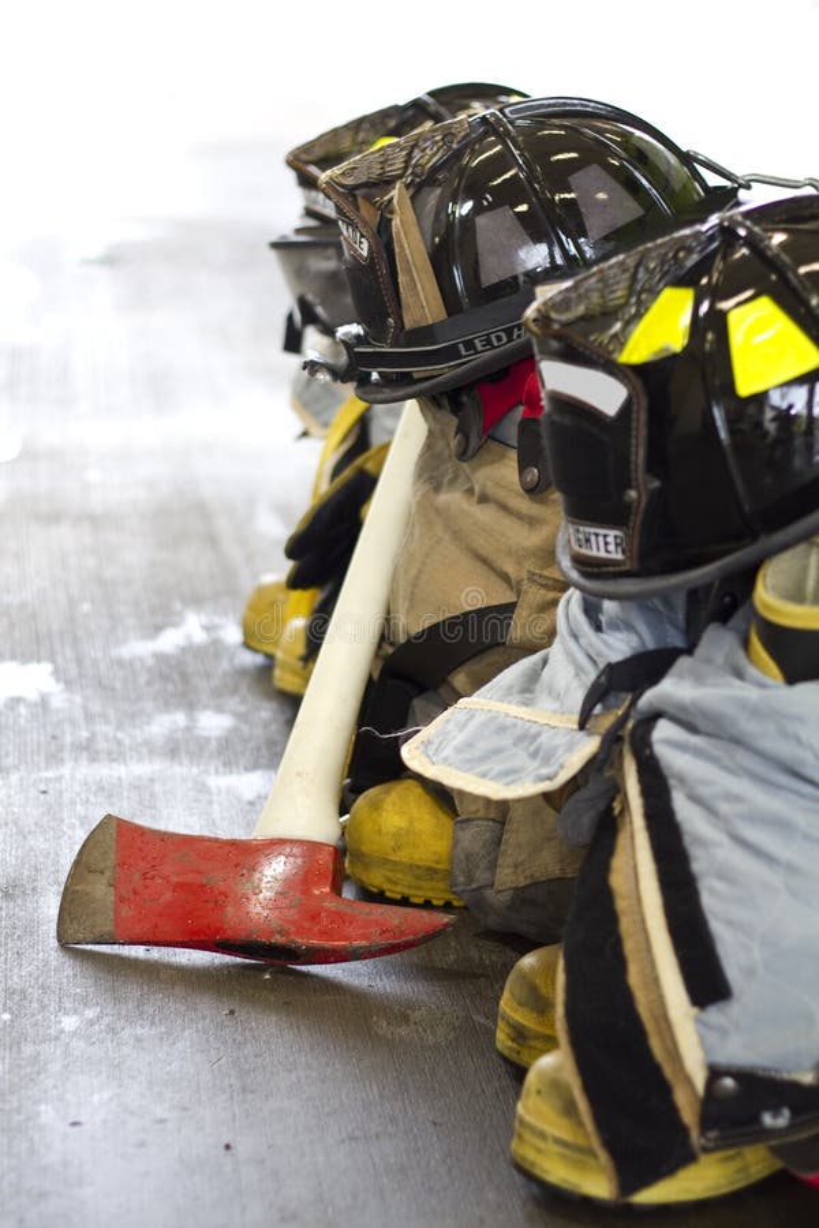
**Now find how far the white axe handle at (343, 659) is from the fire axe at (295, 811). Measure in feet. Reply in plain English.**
~0.5 ft

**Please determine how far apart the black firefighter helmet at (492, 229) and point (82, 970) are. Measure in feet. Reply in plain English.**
~2.1 ft

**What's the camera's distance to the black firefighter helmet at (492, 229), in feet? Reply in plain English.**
I'd say 6.2 ft.

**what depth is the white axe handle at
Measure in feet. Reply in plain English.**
6.6 ft, roughly.

